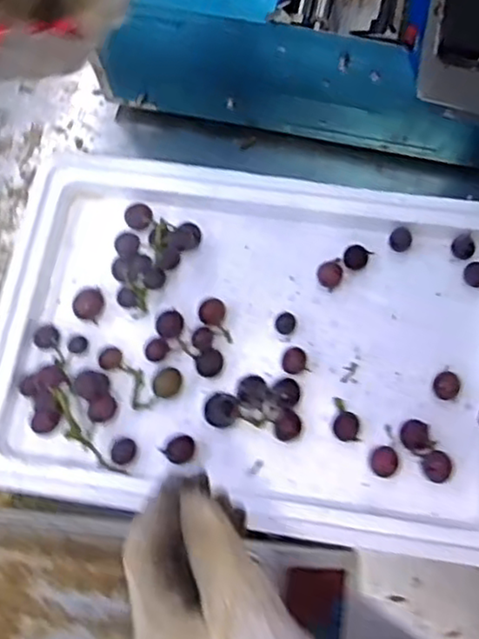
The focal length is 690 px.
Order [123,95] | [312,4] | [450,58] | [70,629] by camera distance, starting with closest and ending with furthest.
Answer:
[70,629], [312,4], [450,58], [123,95]

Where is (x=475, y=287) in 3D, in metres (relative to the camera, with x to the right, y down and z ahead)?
(0.209, -0.029, 0.607)

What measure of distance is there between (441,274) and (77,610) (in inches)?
15.76

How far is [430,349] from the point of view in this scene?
601 millimetres

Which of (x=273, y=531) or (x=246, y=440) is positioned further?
(x=246, y=440)

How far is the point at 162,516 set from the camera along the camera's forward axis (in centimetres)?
33.4

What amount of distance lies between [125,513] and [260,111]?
0.38m

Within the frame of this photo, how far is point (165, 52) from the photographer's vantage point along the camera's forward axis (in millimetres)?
594

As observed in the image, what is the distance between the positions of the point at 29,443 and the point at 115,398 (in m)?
0.08

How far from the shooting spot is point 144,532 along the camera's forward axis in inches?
12.98

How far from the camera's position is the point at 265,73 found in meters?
0.59

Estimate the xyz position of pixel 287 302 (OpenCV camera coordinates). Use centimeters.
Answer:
(4.3, -1.6, 62.2)

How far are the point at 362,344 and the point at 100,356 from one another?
0.23m

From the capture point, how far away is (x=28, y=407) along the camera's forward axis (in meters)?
0.60

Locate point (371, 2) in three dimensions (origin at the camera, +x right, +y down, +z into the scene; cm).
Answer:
(10.2, -24.6, 51.8)

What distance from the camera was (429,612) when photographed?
0.56 m

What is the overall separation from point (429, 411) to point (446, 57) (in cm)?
30.4

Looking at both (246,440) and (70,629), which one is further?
(246,440)

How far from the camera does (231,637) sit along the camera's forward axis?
301mm

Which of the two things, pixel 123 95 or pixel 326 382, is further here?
pixel 123 95

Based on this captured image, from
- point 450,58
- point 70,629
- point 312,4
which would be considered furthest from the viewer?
point 450,58

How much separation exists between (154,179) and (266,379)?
21.0 centimetres

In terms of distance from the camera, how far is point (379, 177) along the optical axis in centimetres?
70.0
